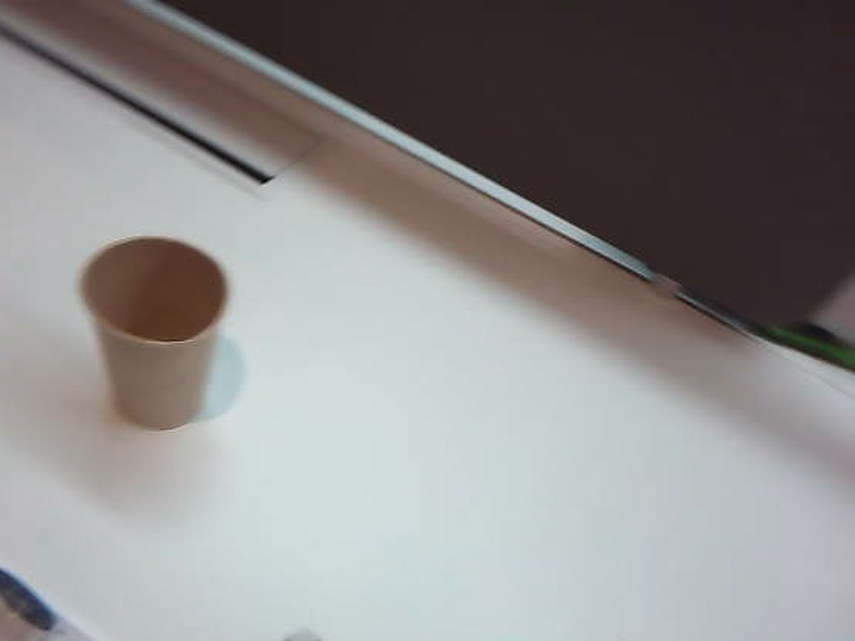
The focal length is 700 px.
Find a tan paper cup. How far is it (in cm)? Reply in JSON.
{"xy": [152, 291], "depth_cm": 40.3}
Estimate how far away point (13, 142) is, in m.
0.55
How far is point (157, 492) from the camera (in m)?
0.39
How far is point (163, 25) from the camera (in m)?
0.70
